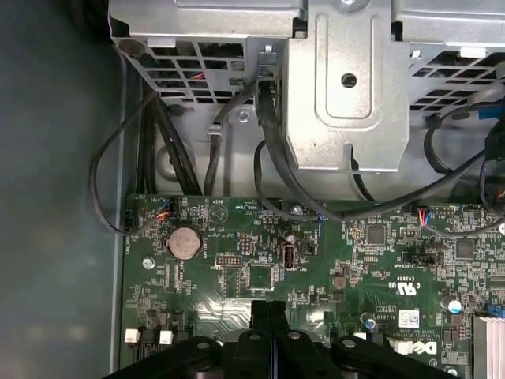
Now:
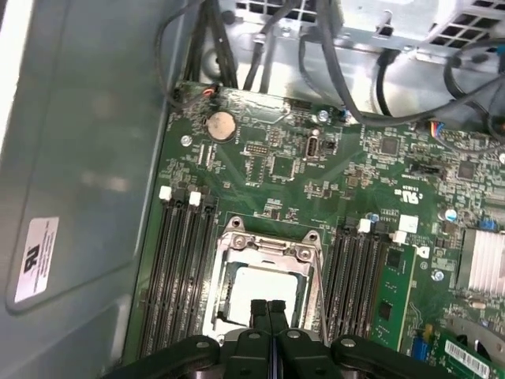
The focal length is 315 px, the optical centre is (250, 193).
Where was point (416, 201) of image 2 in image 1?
[413, 292]
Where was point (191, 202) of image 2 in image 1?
[162, 341]
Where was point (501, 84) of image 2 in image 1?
[488, 156]
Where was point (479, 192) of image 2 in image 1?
[482, 271]
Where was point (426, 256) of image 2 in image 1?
[434, 352]
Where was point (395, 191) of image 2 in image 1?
[389, 284]
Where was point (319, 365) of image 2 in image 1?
on the gripper
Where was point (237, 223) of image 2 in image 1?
hidden
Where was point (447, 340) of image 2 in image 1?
out of view
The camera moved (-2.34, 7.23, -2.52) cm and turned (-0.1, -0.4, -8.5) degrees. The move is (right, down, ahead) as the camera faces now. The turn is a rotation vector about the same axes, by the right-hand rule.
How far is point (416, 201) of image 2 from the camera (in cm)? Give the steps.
In image 1: (413, 292)
Lens distortion: small
Corrected for the turn = (413, 292) rotated by (0.1, 0.4, 8.5) degrees = (399, 315)
Shift in y = 315 - 201 = 114 px
Pixels from centre = 315 - 193 = 122 px
Depth = (focal length * move down - pixels from centre * move ahead) / shift = (315 * 7.23 - 122 * (-2.52)) / 114 = (2277.45 - (-307.44)) / 114 = 2584.89 / 114 = 22.7 cm
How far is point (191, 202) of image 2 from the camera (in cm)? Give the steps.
In image 1: (162, 341)
Lens distortion: small
Corrected for the turn = (162, 341) rotated by (0.1, 0.4, 8.5) degrees = (144, 326)
Shift in y = 326 - 202 = 124 px
Pixels from centre = 326 - 193 = 133 px
Depth = (focal length * move down - pixels from centre * move ahead) / shift = (315 * 7.23 - 133 * (-2.52)) / 124 = (2277.45 - (-335.16)) / 124 = 2612.61 / 124 = 21.1 cm
